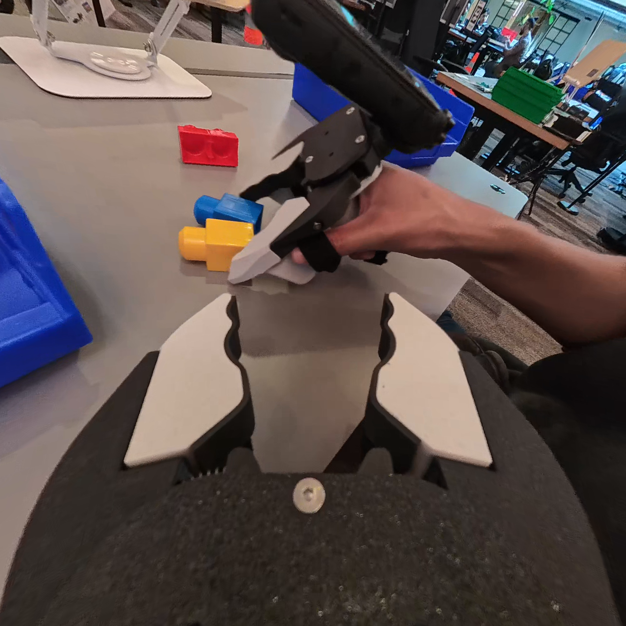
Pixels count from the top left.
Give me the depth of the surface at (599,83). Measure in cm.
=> Approximately 255.8 centimetres.
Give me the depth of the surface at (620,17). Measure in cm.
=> Approximately 387.7 centimetres.
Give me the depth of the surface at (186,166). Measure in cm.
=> Approximately 30.5 centimetres.
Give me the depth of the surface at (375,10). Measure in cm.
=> Approximately 260.6 centimetres.
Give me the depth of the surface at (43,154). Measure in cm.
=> Approximately 25.3 centimetres.
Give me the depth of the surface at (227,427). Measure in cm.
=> Approximately 6.7 centimetres.
